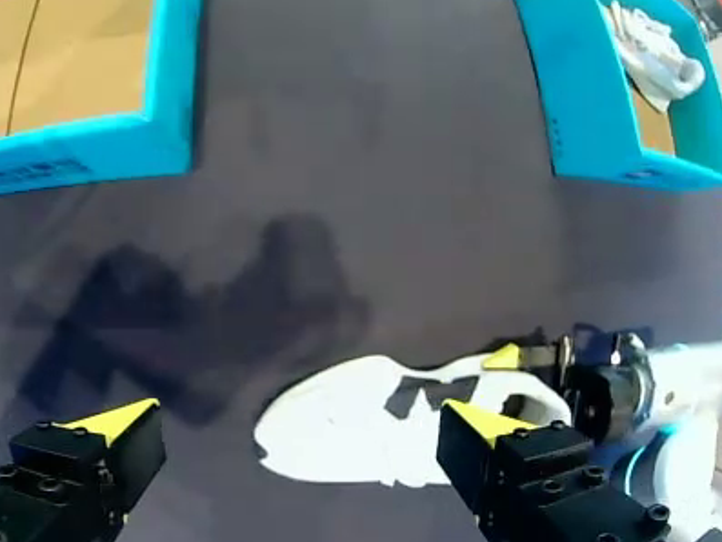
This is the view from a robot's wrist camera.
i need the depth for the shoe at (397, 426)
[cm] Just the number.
30.2
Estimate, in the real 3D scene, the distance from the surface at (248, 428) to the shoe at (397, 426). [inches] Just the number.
5.8
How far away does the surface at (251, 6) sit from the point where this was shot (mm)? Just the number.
323
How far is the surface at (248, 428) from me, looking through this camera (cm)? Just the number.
34.4
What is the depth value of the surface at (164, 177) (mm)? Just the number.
314
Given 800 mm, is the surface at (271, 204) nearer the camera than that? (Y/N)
Y
